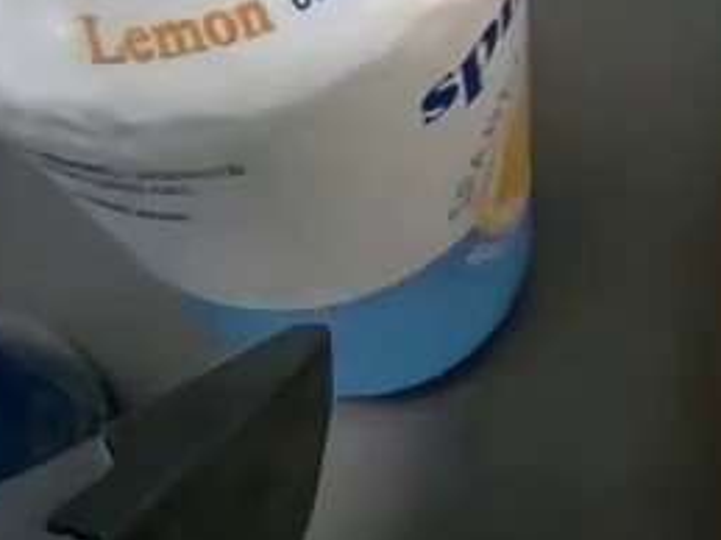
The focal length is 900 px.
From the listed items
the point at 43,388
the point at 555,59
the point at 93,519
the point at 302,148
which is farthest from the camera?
the point at 555,59

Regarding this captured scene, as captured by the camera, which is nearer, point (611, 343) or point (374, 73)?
point (374, 73)

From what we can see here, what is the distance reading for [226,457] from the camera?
0.079m

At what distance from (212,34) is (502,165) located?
0.173 feet

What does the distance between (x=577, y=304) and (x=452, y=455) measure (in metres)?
0.039

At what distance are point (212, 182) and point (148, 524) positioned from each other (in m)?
0.035

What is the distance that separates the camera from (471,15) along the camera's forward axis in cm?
8.4

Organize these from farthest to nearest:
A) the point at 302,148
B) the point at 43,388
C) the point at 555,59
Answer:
1. the point at 555,59
2. the point at 43,388
3. the point at 302,148

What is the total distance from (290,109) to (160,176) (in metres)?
0.016

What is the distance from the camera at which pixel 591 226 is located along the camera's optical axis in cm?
18.3

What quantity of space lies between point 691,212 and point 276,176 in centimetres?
11.9

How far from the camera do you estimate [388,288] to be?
123 millimetres

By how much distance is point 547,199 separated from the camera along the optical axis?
0.611ft

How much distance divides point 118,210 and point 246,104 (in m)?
0.028

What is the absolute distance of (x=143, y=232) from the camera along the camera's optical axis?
106 mm

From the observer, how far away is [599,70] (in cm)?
19.3

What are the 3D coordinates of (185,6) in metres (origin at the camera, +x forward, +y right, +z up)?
(0.073, -0.014, 0.021)

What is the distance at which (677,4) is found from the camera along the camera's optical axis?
0.639 ft

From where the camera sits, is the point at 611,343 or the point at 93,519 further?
the point at 611,343

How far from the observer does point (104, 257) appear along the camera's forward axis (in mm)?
195

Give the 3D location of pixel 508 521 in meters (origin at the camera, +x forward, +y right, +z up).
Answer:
(0.170, 0.028, -0.047)

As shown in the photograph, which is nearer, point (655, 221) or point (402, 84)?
point (402, 84)

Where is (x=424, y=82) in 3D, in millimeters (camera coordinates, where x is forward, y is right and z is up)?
(87, 6, 18)
